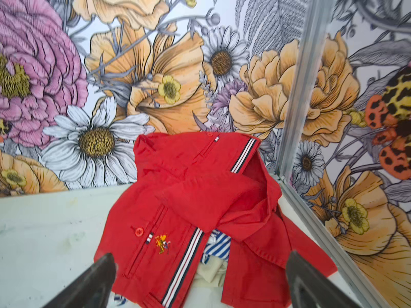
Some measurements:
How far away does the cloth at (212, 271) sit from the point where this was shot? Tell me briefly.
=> The cloth at (212, 271) is at a depth of 0.273 m.
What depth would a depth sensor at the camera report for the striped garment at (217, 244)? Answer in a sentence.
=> The estimated depth of the striped garment at (217, 244) from the camera is 0.290 m.
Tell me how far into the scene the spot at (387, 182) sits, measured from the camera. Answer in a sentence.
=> From where the picture was taken, the spot at (387, 182) is about 0.294 m away.
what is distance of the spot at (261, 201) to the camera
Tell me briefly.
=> The depth at the spot at (261, 201) is 0.345 m.
